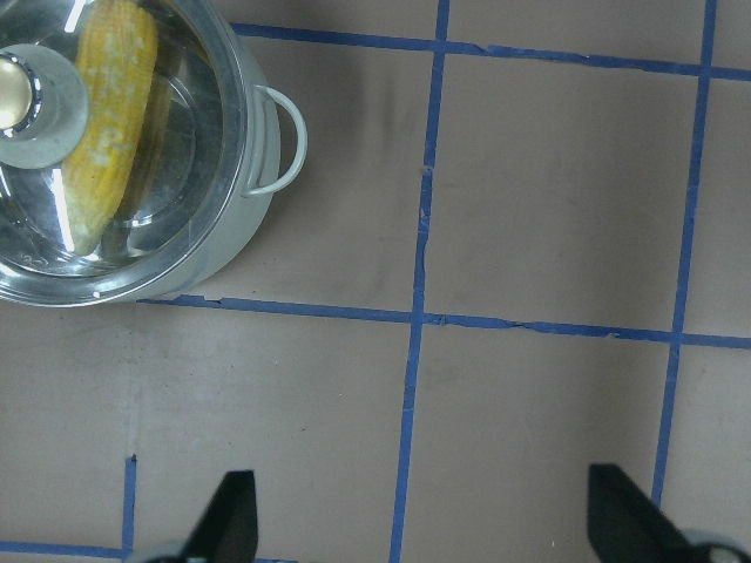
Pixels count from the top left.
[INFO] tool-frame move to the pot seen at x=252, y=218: left 10.6 cm, up 7.7 cm and forward 25.8 cm
